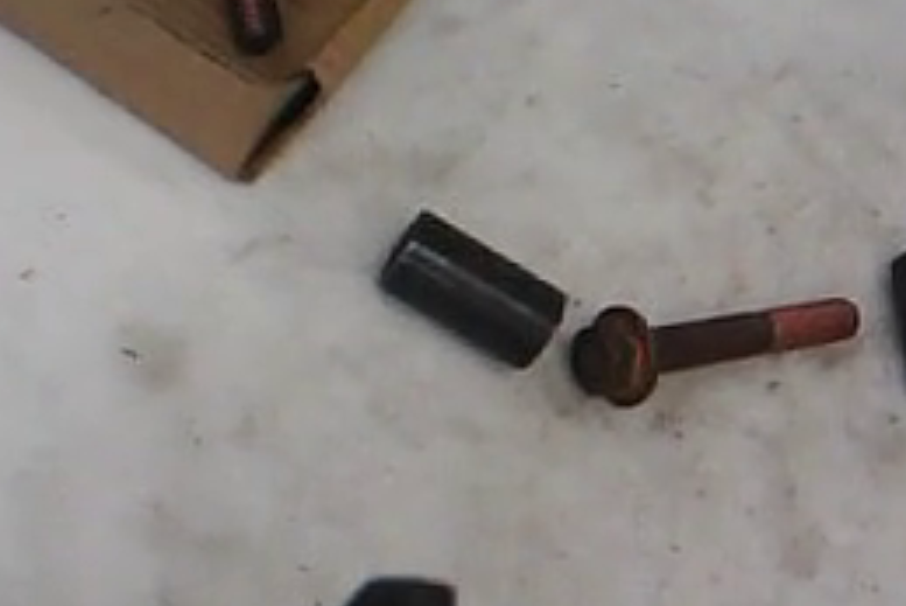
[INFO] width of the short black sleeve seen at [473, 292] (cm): 1.7
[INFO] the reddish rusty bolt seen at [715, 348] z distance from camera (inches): 14.1
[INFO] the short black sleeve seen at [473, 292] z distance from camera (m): 0.330
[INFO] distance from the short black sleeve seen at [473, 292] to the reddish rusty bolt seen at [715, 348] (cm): 5.7
